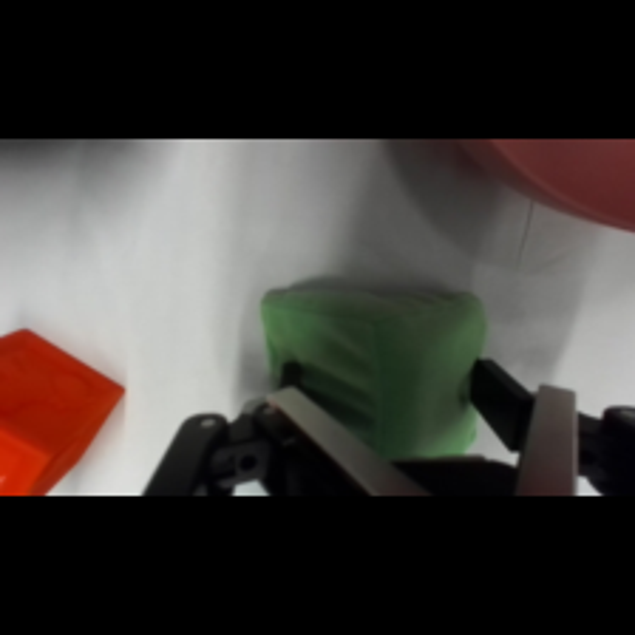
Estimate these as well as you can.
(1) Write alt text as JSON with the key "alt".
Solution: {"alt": "Close view of a gripper around a green block on a whitish surface"}
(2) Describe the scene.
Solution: A robot gripper with dark fingers reaches around a soft-looking green block on a pale surface. A bright red-orange block sits to the left, and part of a rounded red object shows at the top right.
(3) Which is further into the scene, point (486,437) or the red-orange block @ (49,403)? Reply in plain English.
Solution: Point (486,437).
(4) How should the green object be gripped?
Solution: Gently, from both sides.
